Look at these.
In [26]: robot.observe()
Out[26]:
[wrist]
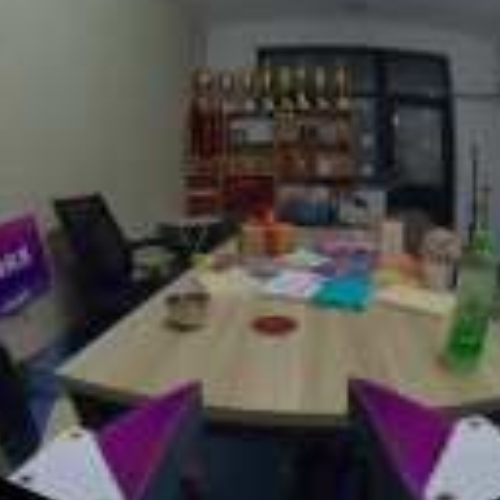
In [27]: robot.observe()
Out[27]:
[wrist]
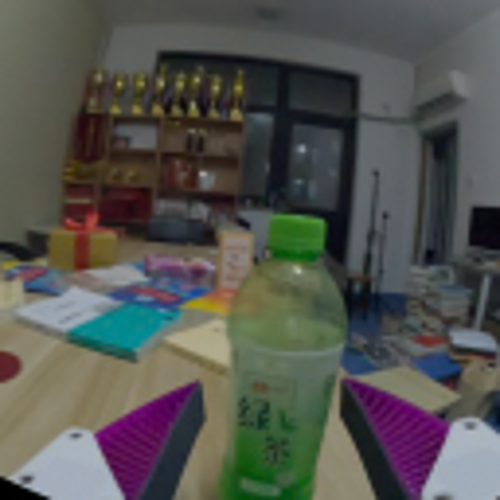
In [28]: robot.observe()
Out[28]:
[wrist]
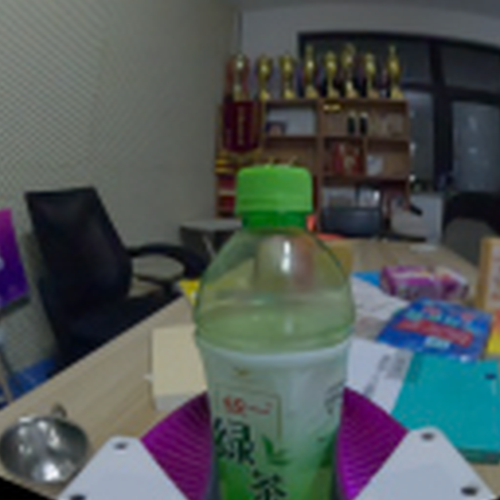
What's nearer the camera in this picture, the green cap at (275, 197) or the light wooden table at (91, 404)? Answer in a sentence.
Comparing the green cap at (275, 197) and the light wooden table at (91, 404), the smaller distance from the camera belongs to the green cap.
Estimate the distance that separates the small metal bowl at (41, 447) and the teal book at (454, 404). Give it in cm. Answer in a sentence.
The Euclidean distance from the small metal bowl at (41, 447) to the teal book at (454, 404) measures 39 cm.
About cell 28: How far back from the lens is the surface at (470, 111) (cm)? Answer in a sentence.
The camera sees the surface at (470, 111) at a depth of 270 cm.
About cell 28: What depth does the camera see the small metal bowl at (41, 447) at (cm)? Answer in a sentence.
The distance from the camera to the small metal bowl at (41, 447) is 19 cm.
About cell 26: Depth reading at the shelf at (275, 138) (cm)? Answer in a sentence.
The shelf at (275, 138) is at a depth of 349 cm.
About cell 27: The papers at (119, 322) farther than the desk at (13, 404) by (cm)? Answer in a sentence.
Compared with the desk at (13, 404), the papers at (119, 322) are farther from the lens by 26 cm.
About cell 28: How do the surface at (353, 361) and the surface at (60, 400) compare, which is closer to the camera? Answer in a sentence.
Of the surface at (353, 361) and the surface at (60, 400), the shallower in depth is the surface at (60, 400).
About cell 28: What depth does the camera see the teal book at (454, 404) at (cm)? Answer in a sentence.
By my estimate, the teal book at (454, 404) is 28 cm from the camera.
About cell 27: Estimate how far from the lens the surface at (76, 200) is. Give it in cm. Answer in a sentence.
From where the picture was taken, the surface at (76, 200) is about 318 cm away.
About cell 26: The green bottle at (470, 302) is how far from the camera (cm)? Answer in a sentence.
By my estimate, the green bottle at (470, 302) is 41 cm from the camera.
